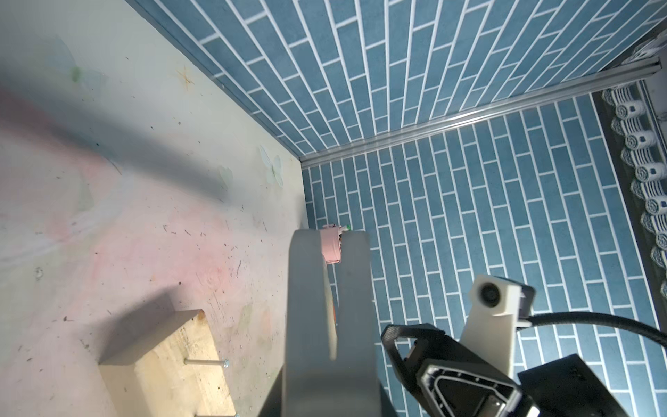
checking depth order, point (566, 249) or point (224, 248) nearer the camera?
Going with point (224, 248).
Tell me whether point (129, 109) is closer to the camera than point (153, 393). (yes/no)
No
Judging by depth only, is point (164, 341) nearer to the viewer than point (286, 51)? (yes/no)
Yes
